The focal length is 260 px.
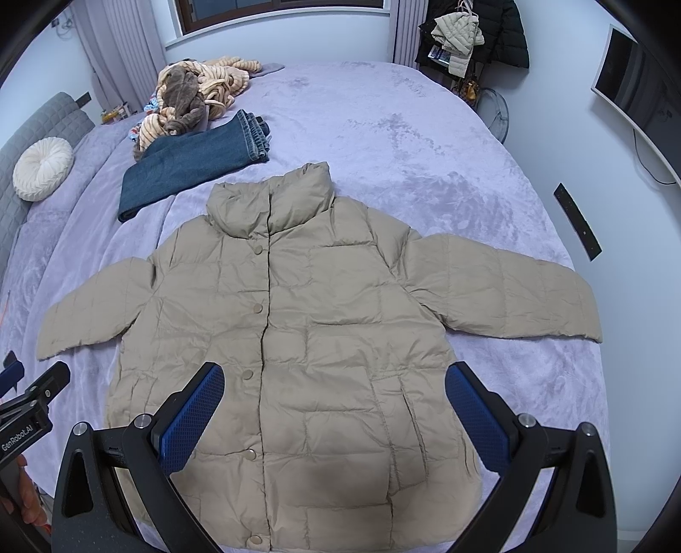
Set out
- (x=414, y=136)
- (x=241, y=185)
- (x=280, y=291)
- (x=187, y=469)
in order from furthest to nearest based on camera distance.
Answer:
1. (x=414, y=136)
2. (x=241, y=185)
3. (x=280, y=291)
4. (x=187, y=469)

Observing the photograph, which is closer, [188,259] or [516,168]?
[188,259]

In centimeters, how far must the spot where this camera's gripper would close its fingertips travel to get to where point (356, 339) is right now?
20.8

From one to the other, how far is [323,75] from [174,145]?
72.1 centimetres

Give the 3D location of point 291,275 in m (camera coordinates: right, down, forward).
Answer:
(-0.062, -0.021, 0.397)

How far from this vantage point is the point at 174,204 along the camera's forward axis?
0.515 metres

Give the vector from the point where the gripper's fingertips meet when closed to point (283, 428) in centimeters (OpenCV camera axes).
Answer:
(-5.9, 12.9, 14.6)

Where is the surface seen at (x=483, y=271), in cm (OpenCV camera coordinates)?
(24.5, -2.9, 37.4)

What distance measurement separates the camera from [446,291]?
36.0cm

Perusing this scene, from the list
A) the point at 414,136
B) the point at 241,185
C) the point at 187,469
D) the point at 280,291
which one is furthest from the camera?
the point at 414,136

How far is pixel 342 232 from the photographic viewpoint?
1.321 feet

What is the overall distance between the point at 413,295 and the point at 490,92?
1.921 meters

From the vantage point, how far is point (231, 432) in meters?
0.269

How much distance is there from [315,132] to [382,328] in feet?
1.865

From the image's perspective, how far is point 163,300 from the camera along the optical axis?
37.5 centimetres

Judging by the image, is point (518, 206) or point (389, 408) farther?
point (518, 206)

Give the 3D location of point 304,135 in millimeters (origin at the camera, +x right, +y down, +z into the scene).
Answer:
(-75, -410, 611)

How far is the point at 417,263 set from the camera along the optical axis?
1.243ft

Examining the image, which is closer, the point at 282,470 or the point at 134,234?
the point at 282,470

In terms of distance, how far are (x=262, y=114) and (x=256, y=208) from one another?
20.11 inches

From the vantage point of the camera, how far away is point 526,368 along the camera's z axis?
308 millimetres

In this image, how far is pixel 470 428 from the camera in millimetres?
81

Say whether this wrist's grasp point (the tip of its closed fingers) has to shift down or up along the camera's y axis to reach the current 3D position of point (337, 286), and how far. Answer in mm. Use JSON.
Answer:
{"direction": "up", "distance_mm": 40}

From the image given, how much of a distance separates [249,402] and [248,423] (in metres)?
0.027

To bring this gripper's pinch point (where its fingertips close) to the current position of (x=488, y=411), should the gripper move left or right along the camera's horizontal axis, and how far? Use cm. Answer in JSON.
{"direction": "right", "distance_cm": 5.2}

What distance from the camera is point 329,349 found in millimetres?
329

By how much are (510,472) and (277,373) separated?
0.298m
